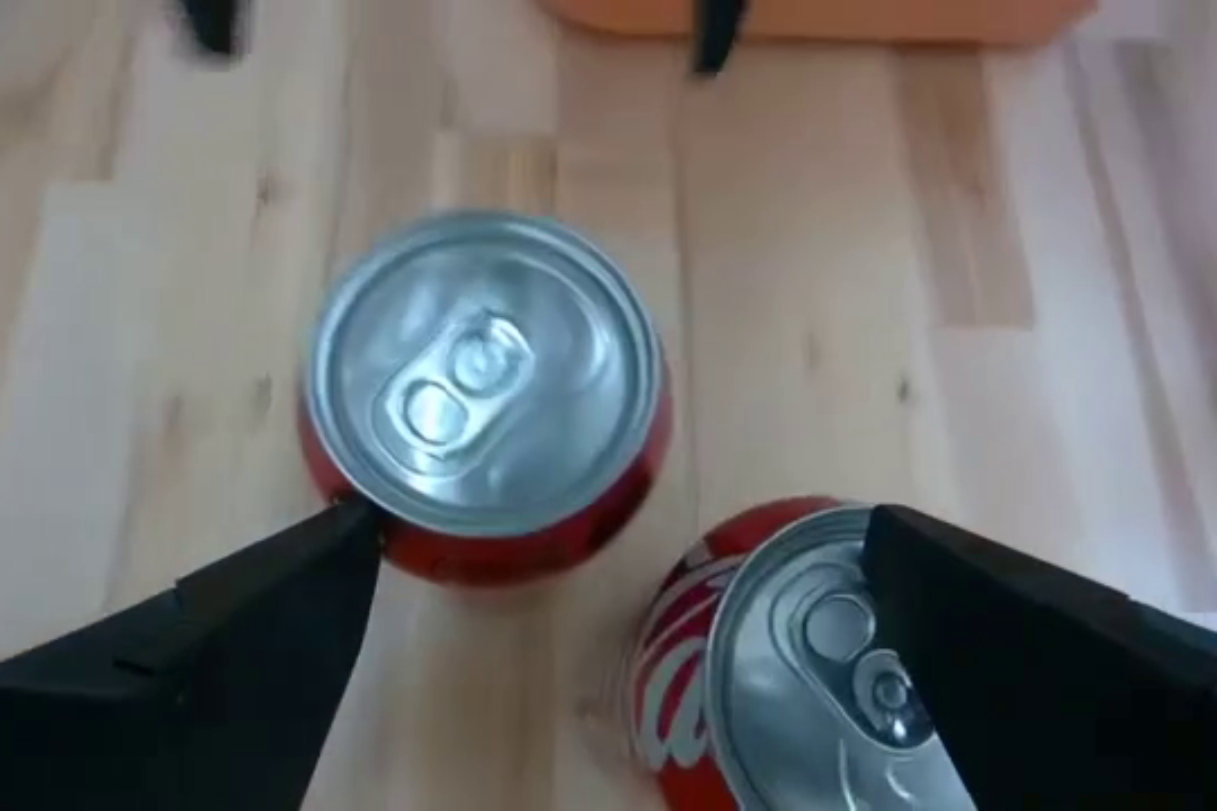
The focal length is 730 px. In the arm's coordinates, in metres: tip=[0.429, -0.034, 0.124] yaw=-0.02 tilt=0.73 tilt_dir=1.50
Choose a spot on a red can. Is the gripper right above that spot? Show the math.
Red can: at (487, 406)
Where the gripper would land: (580, 622)
Offset right in the picture ≈ -0.020 m
Offset up in the picture ≈ 0.016 m
Picture right, in the arm's axes = (cos(yaw), sin(yaw)) = (cos(-0.02), sin(-0.02)) = (1.000, -0.020)
Picture up, in the arm's axes = (-sin(yaw), cos(yaw)) = (0.020, 1.000)
Move = offset right × picture right + offset up × picture up = -0.020 × (1.000, -0.020) + 0.016 × (0.020, 1.000) = (-0.020, 0.016) m
New position = tip + move = (0.429, -0.034) + (-0.020, 0.016) = (0.409, -0.018) m
Distance to move = √((-0.020)² + 0.016²) = 0.026 m
Lined up (within 0.02 m)? 0.026 ≥ 0.02, so no
